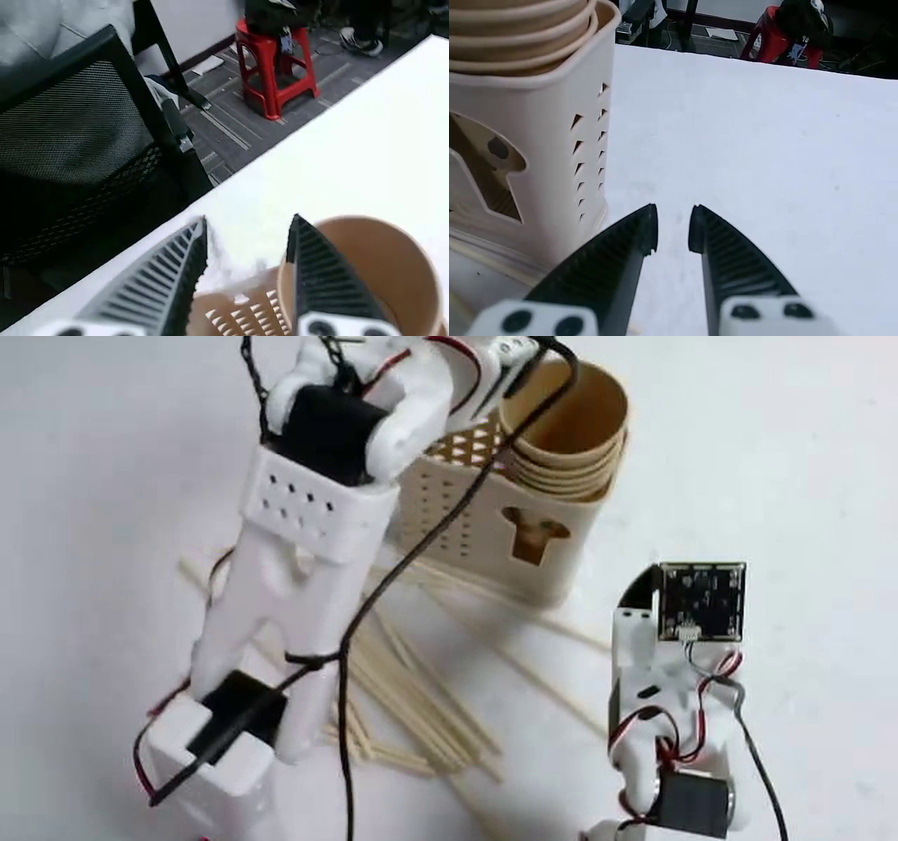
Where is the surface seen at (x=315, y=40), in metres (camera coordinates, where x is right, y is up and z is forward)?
(0.568, 0.806, 1.997)

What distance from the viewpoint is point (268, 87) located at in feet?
4.970

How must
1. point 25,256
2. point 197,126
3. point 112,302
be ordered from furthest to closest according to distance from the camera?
point 197,126
point 25,256
point 112,302

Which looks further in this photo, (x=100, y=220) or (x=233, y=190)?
(x=100, y=220)

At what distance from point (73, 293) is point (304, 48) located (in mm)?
1413

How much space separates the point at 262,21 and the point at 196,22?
32.65 inches

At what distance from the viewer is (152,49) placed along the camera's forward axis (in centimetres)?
192.3

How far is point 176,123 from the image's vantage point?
0.795 m

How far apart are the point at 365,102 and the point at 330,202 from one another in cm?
20.5

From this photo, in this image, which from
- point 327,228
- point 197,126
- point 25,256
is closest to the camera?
point 327,228

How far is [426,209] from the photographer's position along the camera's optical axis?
38.1 cm

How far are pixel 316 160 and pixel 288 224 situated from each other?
0.382 feet

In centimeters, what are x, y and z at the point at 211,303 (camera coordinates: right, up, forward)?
(-0.9, -9.4, 22.1)

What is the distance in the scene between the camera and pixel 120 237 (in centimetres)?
76.5

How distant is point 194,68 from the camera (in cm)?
218.3

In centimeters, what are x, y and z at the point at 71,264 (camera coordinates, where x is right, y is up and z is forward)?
(-36.0, -22.3, 74.5)

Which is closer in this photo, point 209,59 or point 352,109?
point 352,109

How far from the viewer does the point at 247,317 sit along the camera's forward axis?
0.230 m

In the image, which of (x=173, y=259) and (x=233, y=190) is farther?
(x=233, y=190)

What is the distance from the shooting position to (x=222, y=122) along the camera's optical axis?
5.636ft

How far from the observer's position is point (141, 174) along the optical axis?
707mm

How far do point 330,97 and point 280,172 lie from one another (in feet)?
4.234

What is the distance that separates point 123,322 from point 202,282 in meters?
0.332
